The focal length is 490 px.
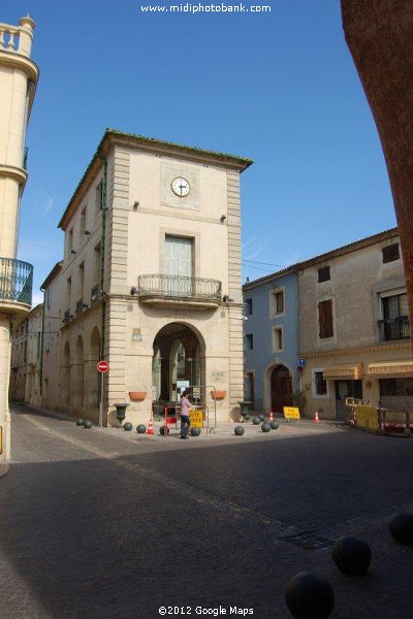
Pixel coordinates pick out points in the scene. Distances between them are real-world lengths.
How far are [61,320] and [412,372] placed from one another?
2143 cm

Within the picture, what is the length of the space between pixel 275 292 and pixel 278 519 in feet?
80.4

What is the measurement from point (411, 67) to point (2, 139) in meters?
12.6

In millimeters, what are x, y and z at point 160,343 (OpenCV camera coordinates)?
(-2733, 1996, 29188)

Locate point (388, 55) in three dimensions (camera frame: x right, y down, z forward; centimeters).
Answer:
(102, -142, 274)

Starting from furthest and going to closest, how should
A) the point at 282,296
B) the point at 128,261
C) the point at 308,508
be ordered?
1. the point at 282,296
2. the point at 128,261
3. the point at 308,508

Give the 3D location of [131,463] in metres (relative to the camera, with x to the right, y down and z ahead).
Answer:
(-1.61, 3.33, 10.58)

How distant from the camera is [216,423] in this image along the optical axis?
20.5 metres

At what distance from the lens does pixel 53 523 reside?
5.88 meters

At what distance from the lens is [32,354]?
4625 cm

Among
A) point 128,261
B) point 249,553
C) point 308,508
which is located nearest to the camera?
point 249,553

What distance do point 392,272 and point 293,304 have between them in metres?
7.40

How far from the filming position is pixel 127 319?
805 inches

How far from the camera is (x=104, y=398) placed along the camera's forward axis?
20.0 meters

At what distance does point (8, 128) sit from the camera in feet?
42.6

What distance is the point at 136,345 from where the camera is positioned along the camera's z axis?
67.3 ft

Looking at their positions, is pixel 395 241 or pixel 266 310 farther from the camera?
pixel 266 310

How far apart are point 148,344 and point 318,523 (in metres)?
15.4

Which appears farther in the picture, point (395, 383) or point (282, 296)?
point (282, 296)

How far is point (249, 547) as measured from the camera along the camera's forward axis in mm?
4984

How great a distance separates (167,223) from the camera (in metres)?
22.0

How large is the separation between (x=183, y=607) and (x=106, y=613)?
1.83 ft

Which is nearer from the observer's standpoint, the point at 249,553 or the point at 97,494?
the point at 249,553
